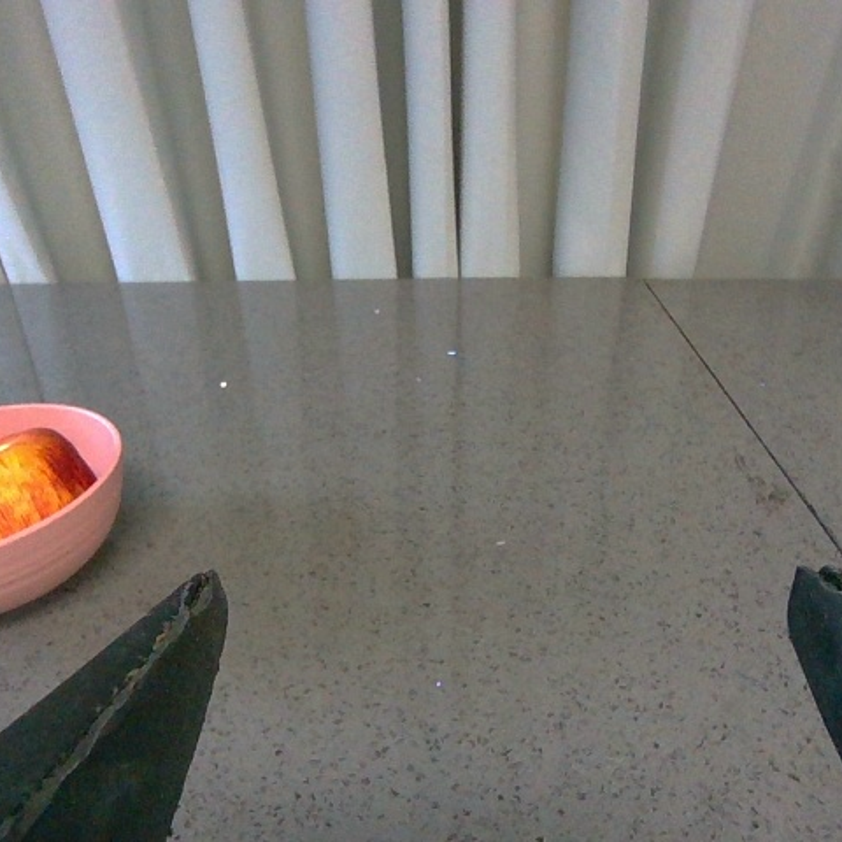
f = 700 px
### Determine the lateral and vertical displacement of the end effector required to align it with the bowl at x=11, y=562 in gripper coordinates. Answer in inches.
6.6 inches left; 4.2 inches down

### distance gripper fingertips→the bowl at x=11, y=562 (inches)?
9.3 inches

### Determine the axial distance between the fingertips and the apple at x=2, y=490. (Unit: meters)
0.166 meters

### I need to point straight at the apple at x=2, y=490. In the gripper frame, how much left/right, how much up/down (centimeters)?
19.0 centimeters left; 10.0 centimeters down

